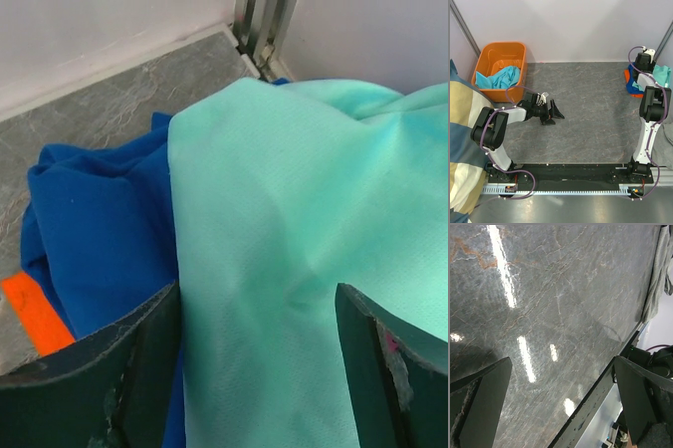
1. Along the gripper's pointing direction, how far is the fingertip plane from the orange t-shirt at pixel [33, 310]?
16 millimeters.
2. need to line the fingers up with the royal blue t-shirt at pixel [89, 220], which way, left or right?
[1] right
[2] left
2
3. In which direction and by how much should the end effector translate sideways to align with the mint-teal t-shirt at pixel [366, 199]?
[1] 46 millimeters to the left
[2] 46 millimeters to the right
2
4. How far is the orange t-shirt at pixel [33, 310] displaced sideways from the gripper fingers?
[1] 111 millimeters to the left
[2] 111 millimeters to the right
1
